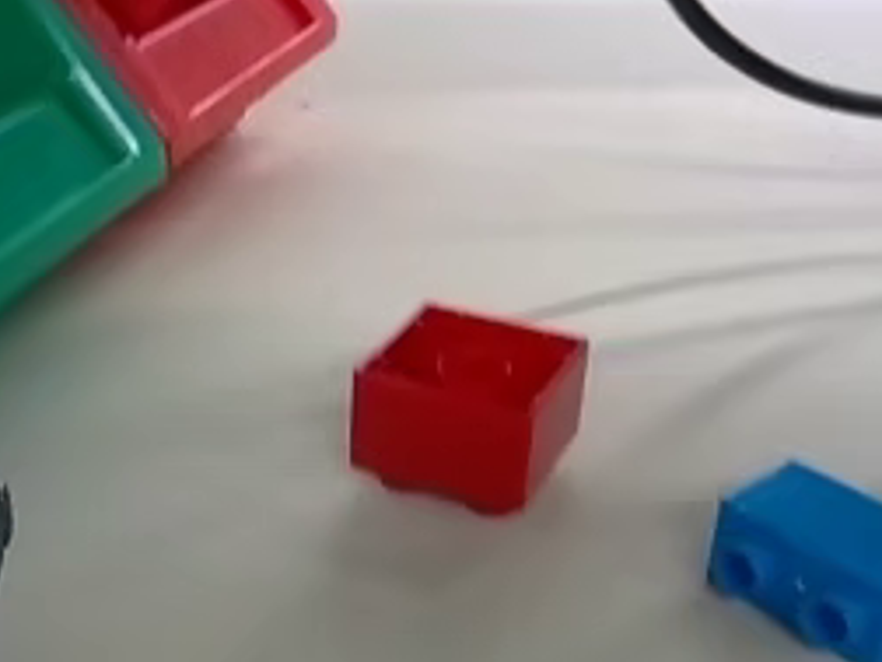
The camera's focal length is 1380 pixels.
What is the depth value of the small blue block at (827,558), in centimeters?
20.4 centimeters
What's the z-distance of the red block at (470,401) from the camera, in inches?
9.0 inches
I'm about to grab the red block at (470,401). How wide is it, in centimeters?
4.0 centimeters
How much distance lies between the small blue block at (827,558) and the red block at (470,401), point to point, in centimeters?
6.2 centimeters
